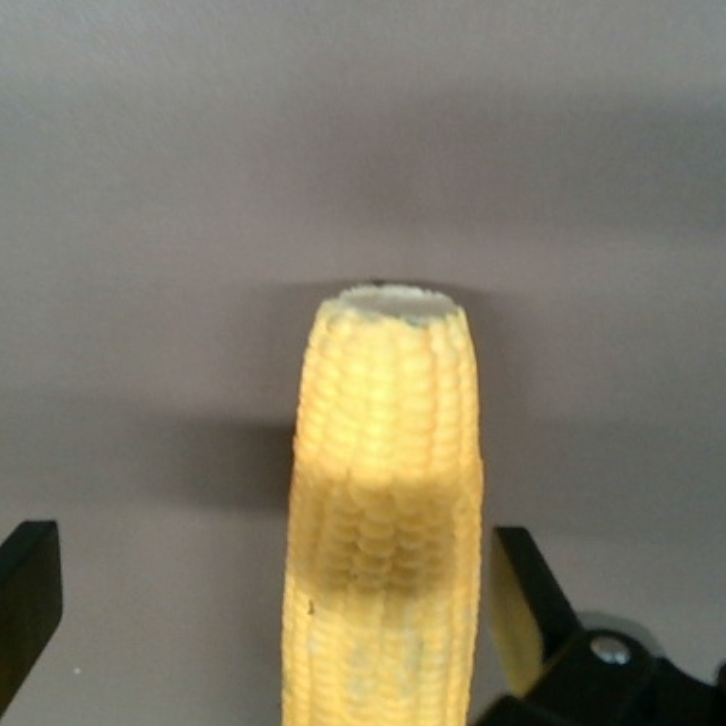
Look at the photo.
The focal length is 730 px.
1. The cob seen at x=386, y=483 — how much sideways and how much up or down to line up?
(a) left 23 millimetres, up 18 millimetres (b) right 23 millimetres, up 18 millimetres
b
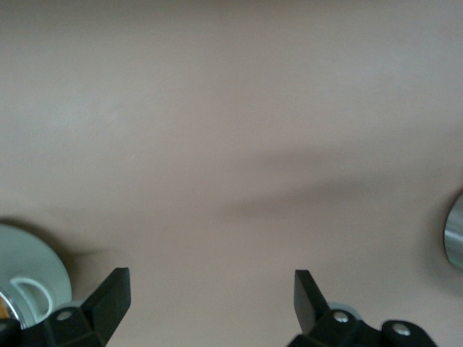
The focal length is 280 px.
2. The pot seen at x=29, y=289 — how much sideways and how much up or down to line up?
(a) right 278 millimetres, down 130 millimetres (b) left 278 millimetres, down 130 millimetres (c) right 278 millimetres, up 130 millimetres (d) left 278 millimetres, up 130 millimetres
b
